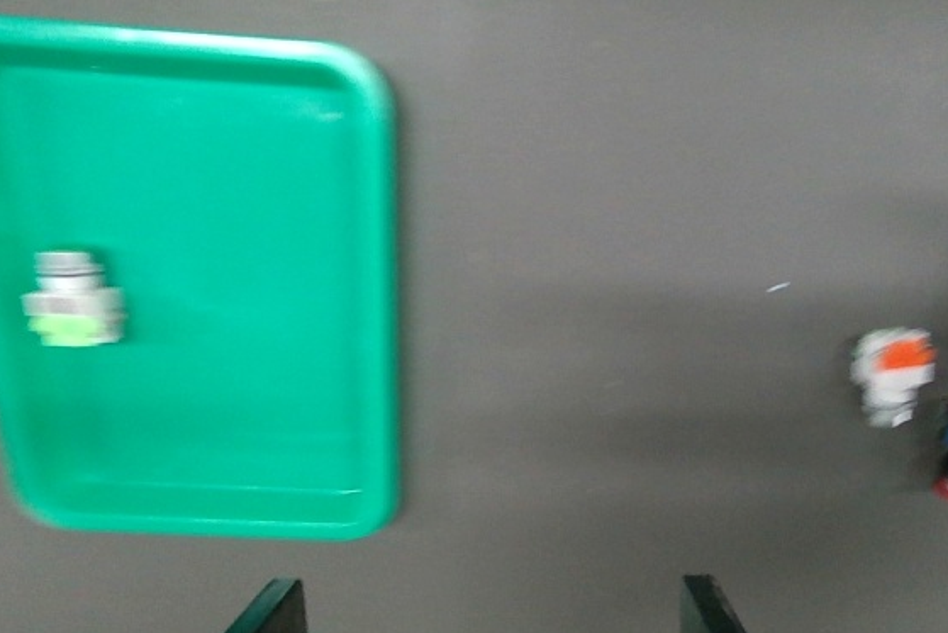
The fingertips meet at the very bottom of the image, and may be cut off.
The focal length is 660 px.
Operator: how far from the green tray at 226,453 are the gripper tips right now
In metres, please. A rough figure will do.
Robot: 0.39 m
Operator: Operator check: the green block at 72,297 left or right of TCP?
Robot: left
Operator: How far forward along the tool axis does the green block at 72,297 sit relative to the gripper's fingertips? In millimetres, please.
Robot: 260 mm
